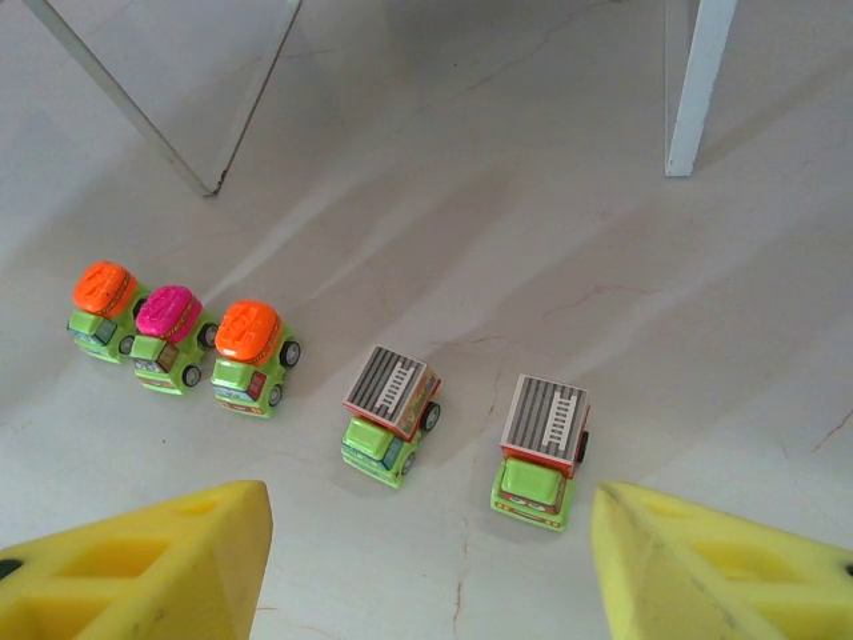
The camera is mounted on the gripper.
**Question:** Is the magenta-topped car's pixel x-coordinate less than half the image width?
**Answer:** yes

**Question:** A hand sweeping in sideways from the left side of the frame would come level with which one first, the magenta-topped car or the grey-striped roof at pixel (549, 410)?
**Answer:** the magenta-topped car

